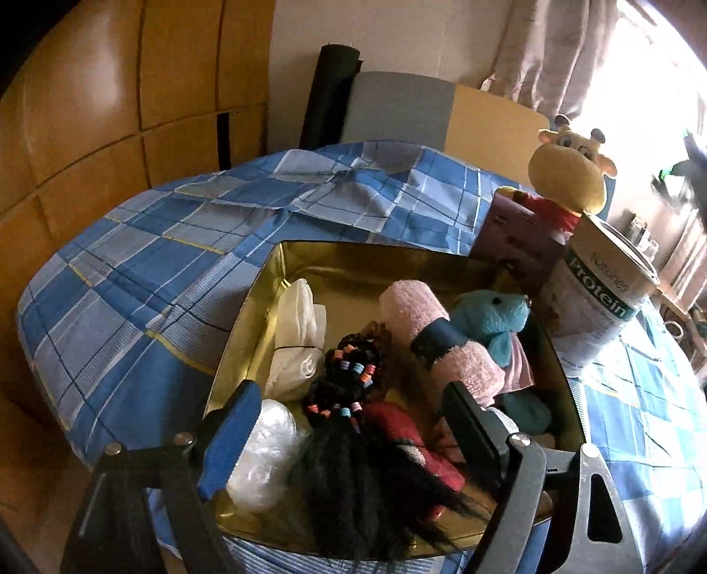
Question: how far between the surface at (134, 392) and the surface at (380, 118)
Answer in a sentence.
Answer: I'd say 40.3 in.

Question: how far between the surface at (427, 452) and the surface at (269, 246)
Answer in a sentence.
Answer: I'd say 12.5 in.

Question: how far between the surface at (227, 237) and the surface at (397, 223)
Answer in a sentence.
Answer: I'd say 10.9 in.

Question: Say the depth of the surface at (301, 290). Tell me briefly.
Answer: Somewhere near 9.4 in.

Question: How far does the surface at (380, 118) lie from the point of view of this shot? Answer in a sentence.
Answer: It's roughly 31.4 in from the lens.

Question: From where this photo was taken, how far away is the surface at (397, 223)? Answer in a sentence.
Answer: I'd say 17.2 in.

Question: Can you tell how far the surface at (427, 452) is from the camera? Tell me briefly.
Answer: Maybe 5.8 in.

